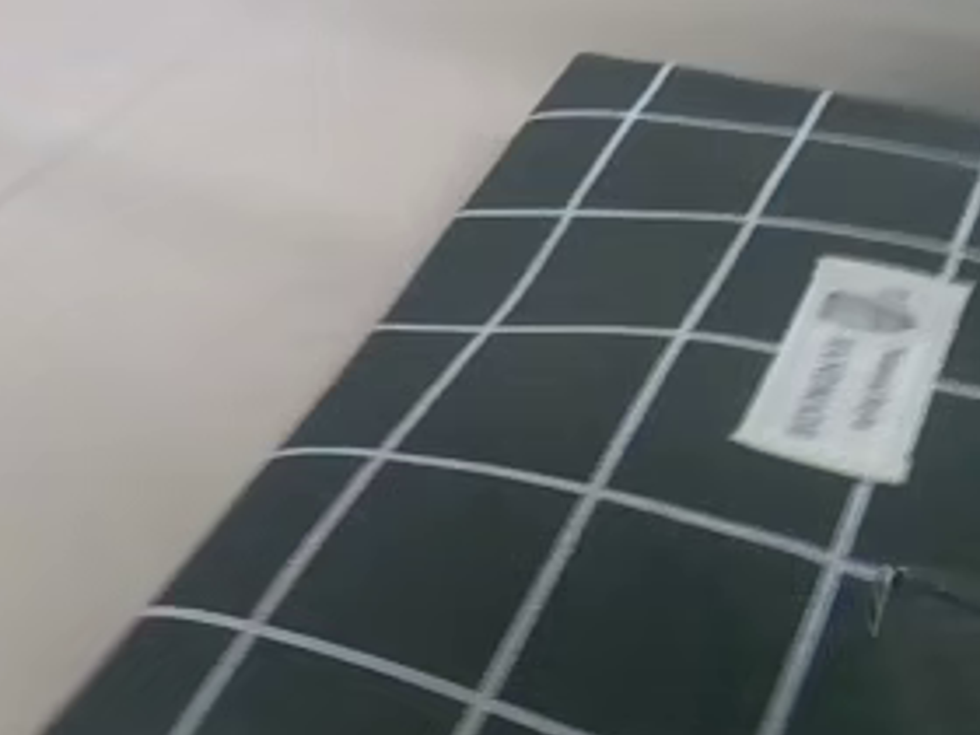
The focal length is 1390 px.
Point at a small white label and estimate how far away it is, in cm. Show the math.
Position in the image: (841, 397)
Edge pixels: (785, 342), (934, 392)
Size in the image = √((934 - 785)² + (392 - 342)²) = 157 px
True size ≈ 2.4 cm
Distance from the camera = focal length × true size / size in the image = 1390 × 2.4 / 157 = 21.2 cm
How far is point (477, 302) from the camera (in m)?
0.248
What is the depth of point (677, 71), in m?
0.305
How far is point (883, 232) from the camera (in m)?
0.248
